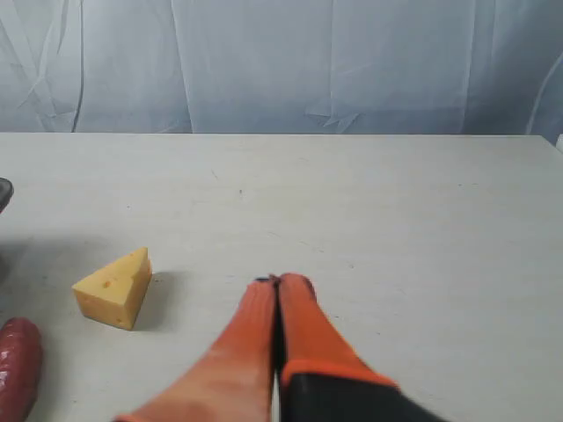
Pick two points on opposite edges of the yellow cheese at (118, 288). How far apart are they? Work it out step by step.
Actual size ≈ 5.3 cm
Edge pixels: (107, 266), (135, 322)
Size in the image = √((135 - 107)² + (322 - 266)²) = 63 px
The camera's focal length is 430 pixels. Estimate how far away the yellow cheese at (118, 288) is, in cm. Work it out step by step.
Distance = focal length × actual size / size in the image = 430 × 5.3 / 63 = 36.2 cm
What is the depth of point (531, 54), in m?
0.70
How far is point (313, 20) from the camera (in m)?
0.68
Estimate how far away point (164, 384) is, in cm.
31.2
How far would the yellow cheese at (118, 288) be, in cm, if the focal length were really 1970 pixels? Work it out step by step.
Distance = focal length × actual size / size in the image = 1970 × 5.3 / 63 = 165.7 cm
